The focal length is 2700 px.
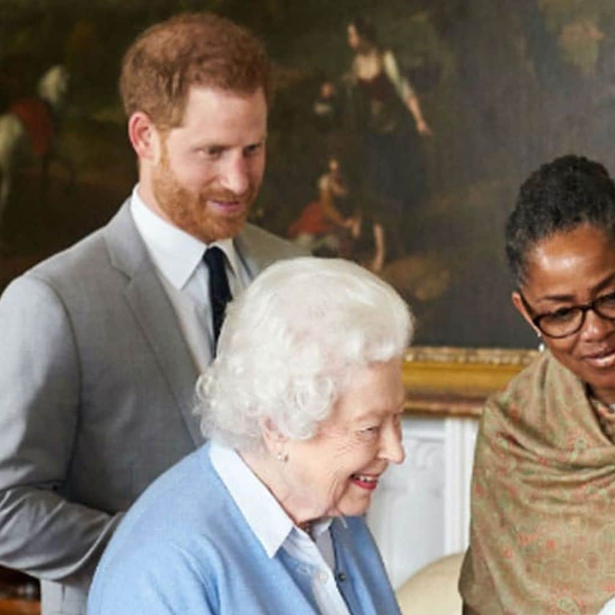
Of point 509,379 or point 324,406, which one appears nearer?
point 324,406

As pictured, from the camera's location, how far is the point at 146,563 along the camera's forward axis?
4.49 m

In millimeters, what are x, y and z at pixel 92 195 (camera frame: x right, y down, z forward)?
(-880, -458, 11054)

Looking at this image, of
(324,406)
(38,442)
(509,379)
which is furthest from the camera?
(509,379)

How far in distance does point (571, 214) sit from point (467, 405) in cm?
467

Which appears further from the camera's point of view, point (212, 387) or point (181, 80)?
point (181, 80)

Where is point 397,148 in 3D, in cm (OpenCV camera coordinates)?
(34, -60, 1013)

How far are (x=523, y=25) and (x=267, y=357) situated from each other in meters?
5.20

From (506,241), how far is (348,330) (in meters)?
0.99

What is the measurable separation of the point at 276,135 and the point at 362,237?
0.54m

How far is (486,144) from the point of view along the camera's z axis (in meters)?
9.85

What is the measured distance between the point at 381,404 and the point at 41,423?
51.6 inches

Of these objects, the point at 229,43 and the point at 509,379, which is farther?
the point at 509,379

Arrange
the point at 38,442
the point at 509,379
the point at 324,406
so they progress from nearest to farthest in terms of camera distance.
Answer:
1. the point at 324,406
2. the point at 38,442
3. the point at 509,379

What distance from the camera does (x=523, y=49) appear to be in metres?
9.68

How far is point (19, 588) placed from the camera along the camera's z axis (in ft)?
36.7

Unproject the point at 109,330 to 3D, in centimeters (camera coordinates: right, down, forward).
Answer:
(-44, 5, 602)

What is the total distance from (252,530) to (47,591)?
1583 mm

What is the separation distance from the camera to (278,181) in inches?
414

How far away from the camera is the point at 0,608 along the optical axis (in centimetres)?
1091

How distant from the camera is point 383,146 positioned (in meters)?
10.2

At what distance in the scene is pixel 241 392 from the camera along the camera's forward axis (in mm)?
4719

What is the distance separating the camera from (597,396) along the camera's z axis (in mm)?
5766
